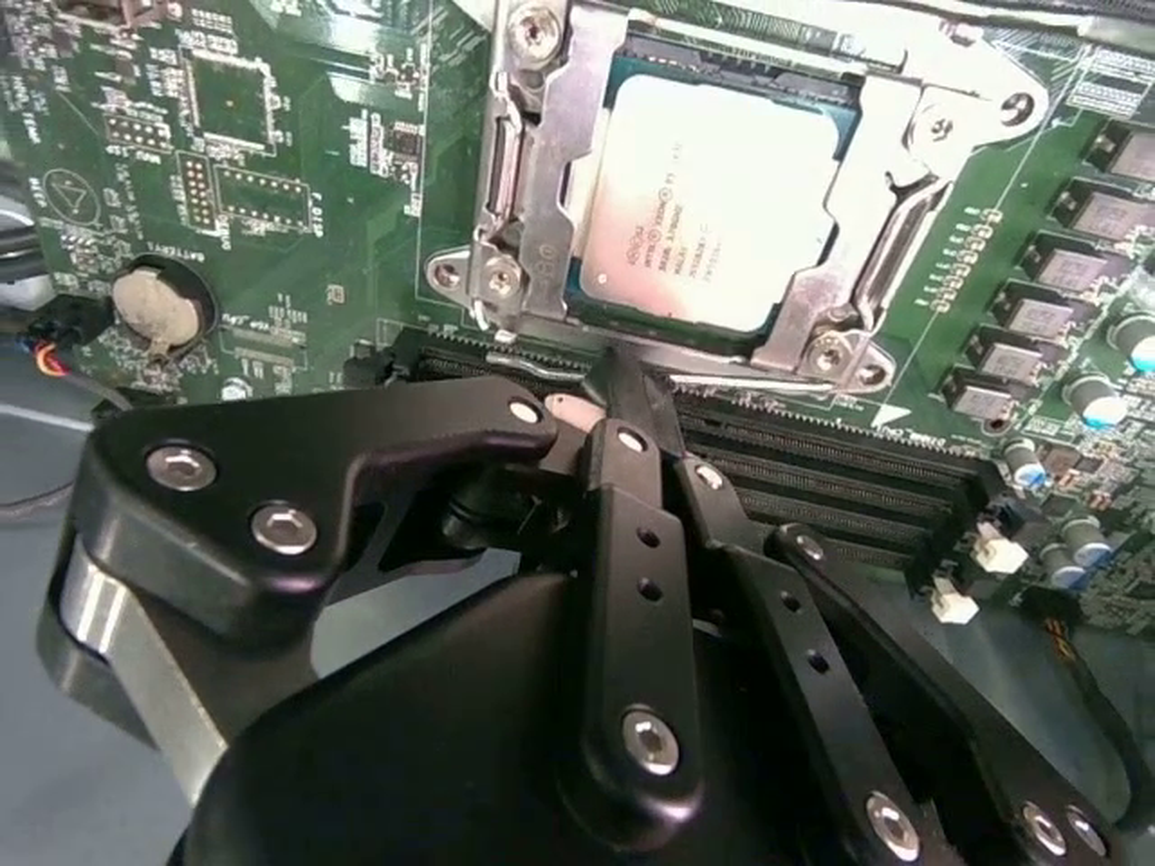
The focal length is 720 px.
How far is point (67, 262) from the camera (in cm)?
16.7
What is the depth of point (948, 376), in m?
0.155
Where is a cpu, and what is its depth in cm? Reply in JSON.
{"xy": [713, 201], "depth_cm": 13.0}
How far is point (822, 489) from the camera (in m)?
0.176
